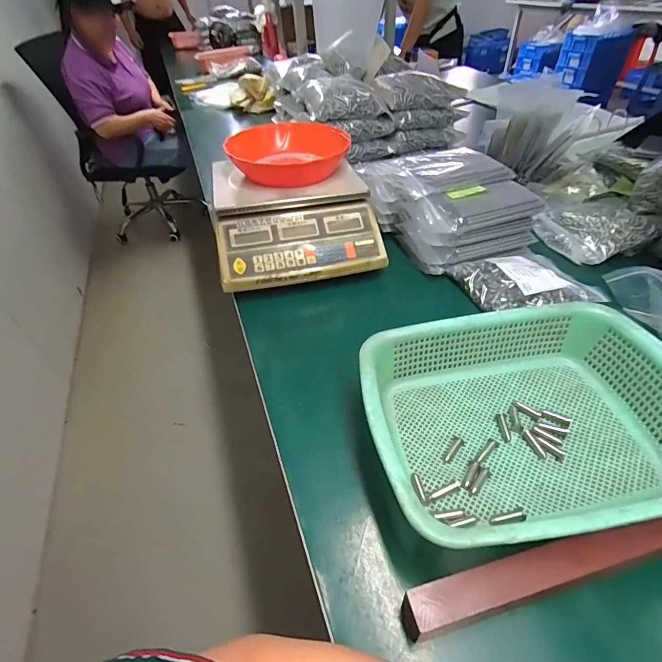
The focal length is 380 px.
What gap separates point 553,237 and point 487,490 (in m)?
0.500

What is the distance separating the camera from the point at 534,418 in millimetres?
414

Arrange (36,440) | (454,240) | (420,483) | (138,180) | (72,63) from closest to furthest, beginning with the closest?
(420,483) < (454,240) < (36,440) < (72,63) < (138,180)

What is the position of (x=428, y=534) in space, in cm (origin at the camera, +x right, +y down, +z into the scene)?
(6.9, 14.4, 26.8)

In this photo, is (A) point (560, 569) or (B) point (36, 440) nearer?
(A) point (560, 569)

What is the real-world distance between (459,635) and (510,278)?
1.491 feet

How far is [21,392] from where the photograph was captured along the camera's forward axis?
127.7 centimetres

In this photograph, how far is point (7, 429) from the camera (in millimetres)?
1255

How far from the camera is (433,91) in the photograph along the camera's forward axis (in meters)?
0.855

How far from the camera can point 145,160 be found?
1.874 metres

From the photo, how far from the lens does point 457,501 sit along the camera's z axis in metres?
0.346

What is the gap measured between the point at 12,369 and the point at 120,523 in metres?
0.753

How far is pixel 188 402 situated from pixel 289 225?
5.254 ft

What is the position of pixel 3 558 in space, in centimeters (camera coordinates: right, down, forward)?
(-106.9, 74.1, 123.3)

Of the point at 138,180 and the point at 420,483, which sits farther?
the point at 138,180

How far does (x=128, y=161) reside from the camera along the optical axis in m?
1.851

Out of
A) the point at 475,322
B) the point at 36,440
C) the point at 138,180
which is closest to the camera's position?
the point at 475,322

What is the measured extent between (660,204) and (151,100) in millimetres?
2047

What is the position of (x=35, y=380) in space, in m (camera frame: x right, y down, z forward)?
(-1.034, 0.174, 1.325)

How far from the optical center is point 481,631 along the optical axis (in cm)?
42.6

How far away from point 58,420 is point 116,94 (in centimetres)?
134.8

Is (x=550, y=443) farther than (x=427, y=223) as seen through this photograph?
No

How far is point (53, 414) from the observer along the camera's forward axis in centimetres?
138.1
